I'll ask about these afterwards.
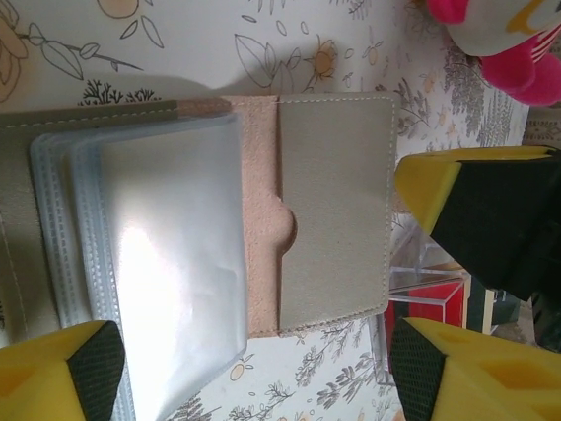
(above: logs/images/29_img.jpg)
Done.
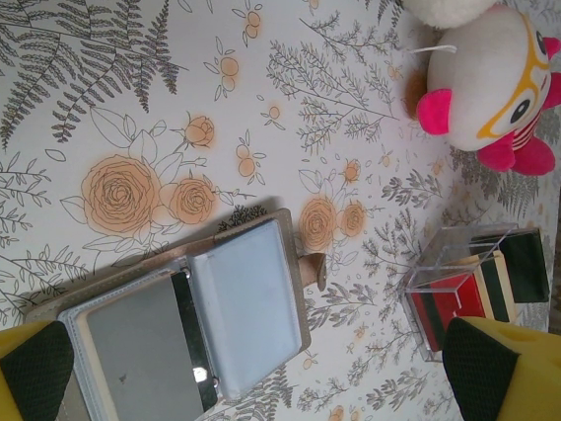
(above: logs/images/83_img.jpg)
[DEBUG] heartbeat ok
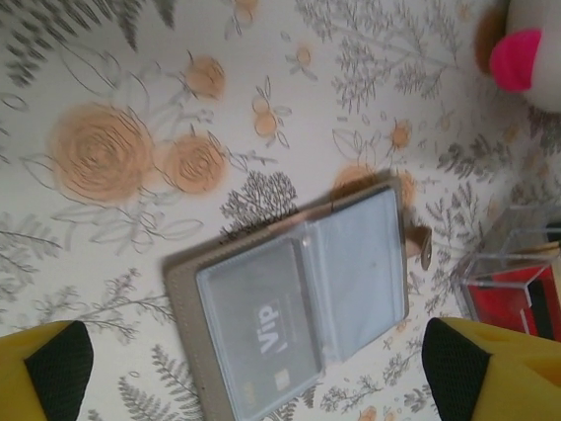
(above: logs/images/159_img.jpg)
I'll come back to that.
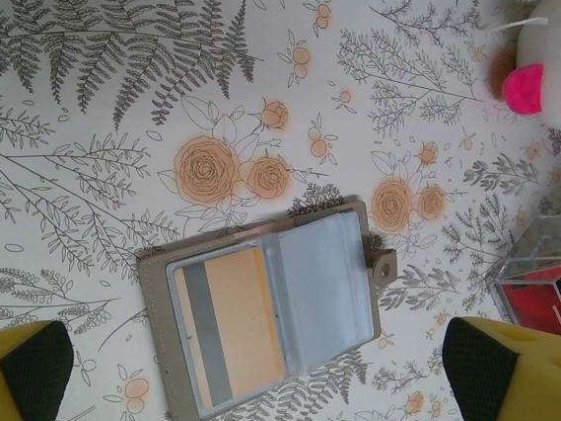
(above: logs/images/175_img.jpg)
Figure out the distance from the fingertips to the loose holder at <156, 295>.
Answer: 13.0 cm from the fingertips.
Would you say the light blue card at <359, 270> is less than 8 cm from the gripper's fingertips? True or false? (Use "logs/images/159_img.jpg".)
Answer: False.
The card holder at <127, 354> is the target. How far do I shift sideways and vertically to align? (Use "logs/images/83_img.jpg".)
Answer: I'd say 6.2 cm to the left and 8.0 cm down.
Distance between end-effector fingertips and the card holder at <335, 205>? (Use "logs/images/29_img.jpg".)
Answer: The card holder at <335, 205> is 7.9 cm away.
